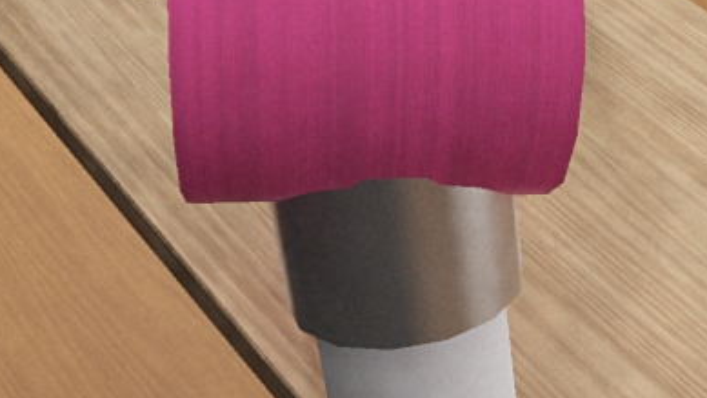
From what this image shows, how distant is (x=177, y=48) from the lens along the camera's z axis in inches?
9.91

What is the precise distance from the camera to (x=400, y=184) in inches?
10.87

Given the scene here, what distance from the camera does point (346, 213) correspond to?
281 millimetres

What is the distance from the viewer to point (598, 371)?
0.753 meters

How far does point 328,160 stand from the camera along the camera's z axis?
269 millimetres
